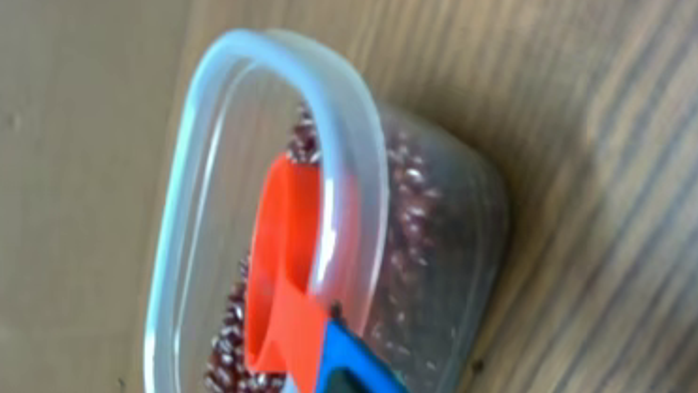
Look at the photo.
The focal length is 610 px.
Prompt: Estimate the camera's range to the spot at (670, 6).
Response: 15.2 centimetres

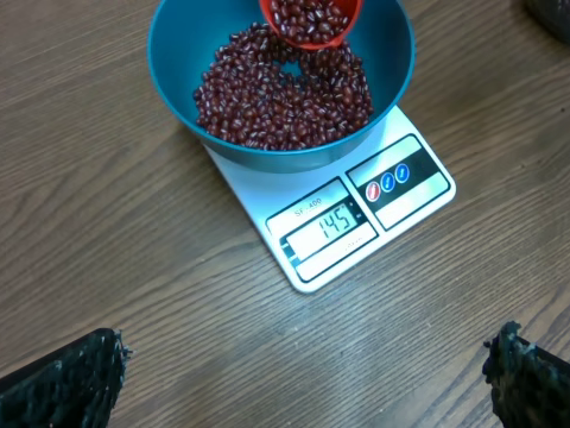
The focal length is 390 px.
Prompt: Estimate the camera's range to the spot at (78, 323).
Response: 28.8 centimetres

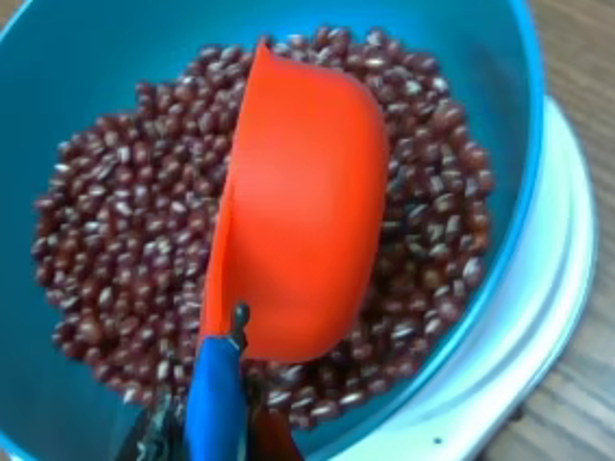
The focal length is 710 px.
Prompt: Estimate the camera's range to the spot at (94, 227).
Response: 22.4 centimetres

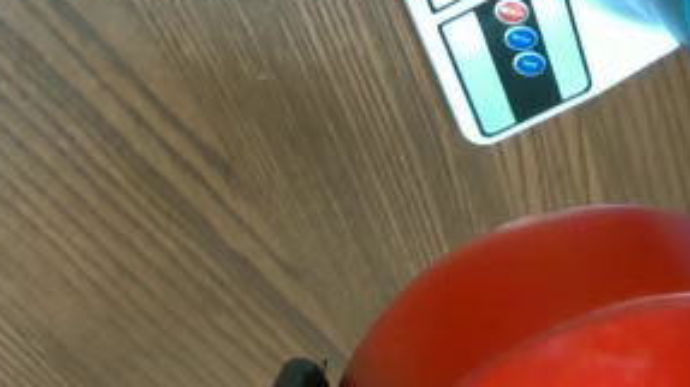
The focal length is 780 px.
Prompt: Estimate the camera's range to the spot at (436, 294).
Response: 8.5 centimetres

